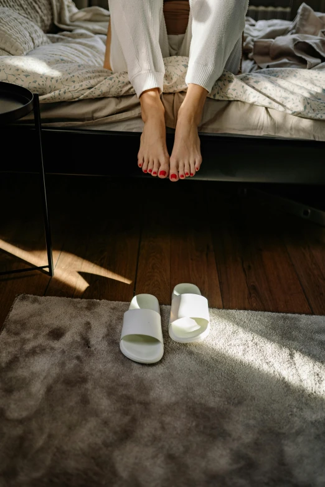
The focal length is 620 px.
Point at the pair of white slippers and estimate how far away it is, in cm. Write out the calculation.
Pixel: (150, 323)
Edges: (119, 345), (207, 301)
Apparent size = sqrt((207 - 119)**2 + (345 - 301)**2) = 98 px
Real size ~ 25.2 cm
Distance from the camera = focal length * real size / apparent size = 620 * 25.2 / 98 = 159.4 cm
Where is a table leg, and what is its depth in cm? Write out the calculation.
Pixel: (43, 184)
Edges: (35, 93), (51, 275)
Apparent size = sqrt((51 - 35)**2 + (275 - 93)**2) = 183 px
Real size ~ 48.4 cm
Distance from the camera = focal length * real size / apparent size = 620 * 48.4 / 183 = 164.0 cm
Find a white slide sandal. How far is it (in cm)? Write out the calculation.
Pixel: (142, 330)
Edges: (142, 363), (143, 294)
Apparent size = sqrt((143 - 142)**2 + (363 - 294)**2) = 69 px
Real size ~ 17.4 cm
Distance from the camera = focal length * real size / apparent size = 620 * 17.4 / 69 = 156.3 cm
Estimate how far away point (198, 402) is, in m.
1.438
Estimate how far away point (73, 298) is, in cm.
172.8
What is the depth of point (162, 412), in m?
1.409
